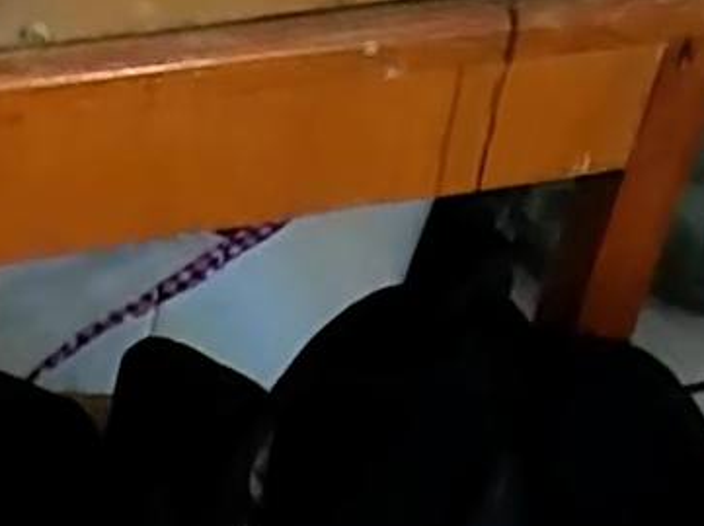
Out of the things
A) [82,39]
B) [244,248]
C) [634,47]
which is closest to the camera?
[82,39]

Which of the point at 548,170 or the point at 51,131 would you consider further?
the point at 548,170

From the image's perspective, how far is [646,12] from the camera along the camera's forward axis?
601 mm

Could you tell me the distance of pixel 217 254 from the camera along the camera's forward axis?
108.6 centimetres

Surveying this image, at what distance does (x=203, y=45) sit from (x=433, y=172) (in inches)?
5.73

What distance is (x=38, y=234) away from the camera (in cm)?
55.9

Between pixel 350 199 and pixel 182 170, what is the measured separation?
9.4cm

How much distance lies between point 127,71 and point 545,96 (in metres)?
0.21

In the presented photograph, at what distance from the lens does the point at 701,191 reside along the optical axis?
1.30 meters

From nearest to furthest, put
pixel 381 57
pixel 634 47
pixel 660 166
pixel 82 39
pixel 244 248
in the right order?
pixel 82 39 < pixel 381 57 < pixel 634 47 < pixel 660 166 < pixel 244 248

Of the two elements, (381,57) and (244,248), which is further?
(244,248)

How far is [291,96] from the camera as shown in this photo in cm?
54.0

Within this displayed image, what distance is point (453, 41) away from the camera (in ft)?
1.83

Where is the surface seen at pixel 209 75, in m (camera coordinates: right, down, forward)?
(-0.056, -0.074, 0.513)

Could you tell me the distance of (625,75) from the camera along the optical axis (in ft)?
2.05

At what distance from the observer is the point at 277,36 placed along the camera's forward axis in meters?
0.52

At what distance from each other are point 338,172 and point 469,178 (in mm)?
69

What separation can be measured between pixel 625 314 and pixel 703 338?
0.60 m

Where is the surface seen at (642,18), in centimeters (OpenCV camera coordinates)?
(13.0, -11.0, 60.1)

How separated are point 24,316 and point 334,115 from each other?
2.142 feet

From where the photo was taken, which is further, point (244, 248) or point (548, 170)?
point (244, 248)

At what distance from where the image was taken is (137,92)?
1.651 ft

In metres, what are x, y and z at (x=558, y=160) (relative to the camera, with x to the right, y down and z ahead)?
(0.102, -0.051, 0.660)
